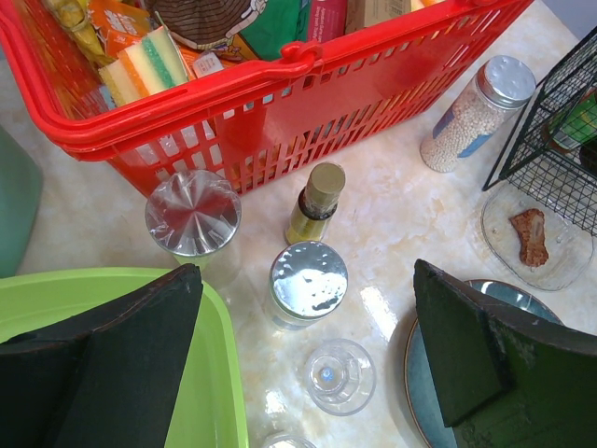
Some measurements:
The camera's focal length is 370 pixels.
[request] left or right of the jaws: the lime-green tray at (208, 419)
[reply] left
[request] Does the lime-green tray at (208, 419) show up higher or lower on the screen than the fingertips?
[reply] lower
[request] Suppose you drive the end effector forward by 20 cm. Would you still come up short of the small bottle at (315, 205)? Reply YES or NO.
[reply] NO
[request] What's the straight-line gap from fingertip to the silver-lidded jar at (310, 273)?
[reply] 11.8 cm
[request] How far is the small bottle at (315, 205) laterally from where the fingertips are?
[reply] right: 0.8 cm
